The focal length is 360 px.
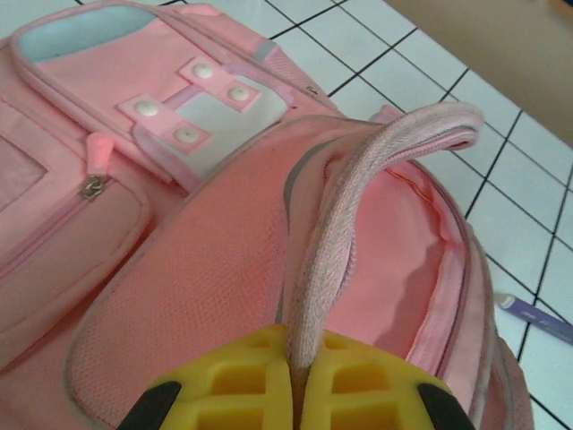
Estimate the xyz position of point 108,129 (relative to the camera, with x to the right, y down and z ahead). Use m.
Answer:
(-0.112, -0.055, 0.223)

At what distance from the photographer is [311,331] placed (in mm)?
72

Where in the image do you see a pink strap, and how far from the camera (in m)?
(331, 242), 0.078 m

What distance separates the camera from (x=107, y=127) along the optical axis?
0.733 ft

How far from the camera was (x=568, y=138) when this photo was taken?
55.2cm

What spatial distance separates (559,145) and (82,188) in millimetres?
606

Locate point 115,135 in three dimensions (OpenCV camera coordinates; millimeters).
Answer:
(-107, -51, 223)

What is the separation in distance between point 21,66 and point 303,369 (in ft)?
0.845

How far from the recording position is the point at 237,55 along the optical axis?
0.969 ft

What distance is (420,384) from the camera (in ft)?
0.209

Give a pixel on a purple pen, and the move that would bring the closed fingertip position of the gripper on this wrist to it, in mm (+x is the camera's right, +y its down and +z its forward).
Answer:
[535,316], offset (240, 62, 244)

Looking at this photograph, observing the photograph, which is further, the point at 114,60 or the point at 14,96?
the point at 114,60

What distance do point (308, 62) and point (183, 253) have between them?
1.069ft

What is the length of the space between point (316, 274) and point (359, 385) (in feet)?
0.079

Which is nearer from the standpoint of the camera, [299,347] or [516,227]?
[299,347]

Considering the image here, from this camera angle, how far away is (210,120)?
0.253 meters

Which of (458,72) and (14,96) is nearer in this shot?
(14,96)

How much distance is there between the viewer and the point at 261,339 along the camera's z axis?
0.081 m

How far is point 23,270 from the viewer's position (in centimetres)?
17.9
